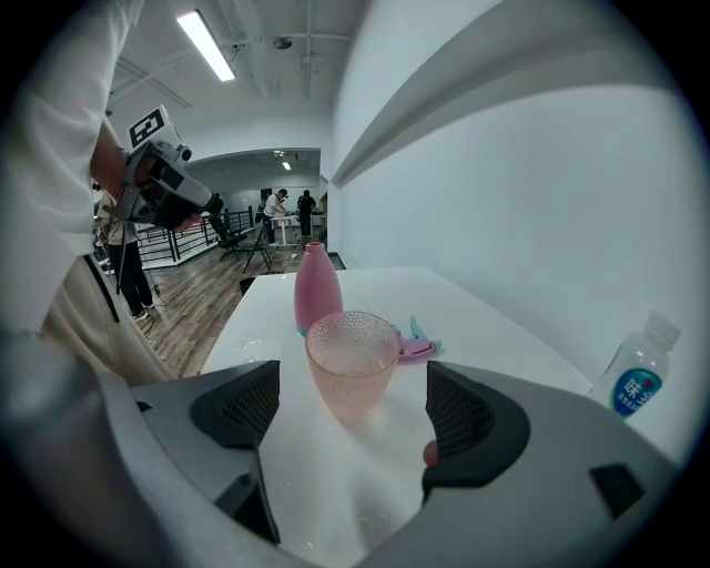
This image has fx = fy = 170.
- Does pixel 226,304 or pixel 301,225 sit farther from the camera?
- Pixel 301,225
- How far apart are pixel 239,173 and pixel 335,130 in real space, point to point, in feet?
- 11.5 ft
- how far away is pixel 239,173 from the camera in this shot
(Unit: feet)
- 12.5 ft
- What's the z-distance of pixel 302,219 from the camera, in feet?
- 14.7 ft
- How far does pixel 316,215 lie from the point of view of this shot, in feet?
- 15.5 ft
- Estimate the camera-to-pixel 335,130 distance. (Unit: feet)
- 6.7 ft
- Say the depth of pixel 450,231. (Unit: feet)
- 1.8 ft
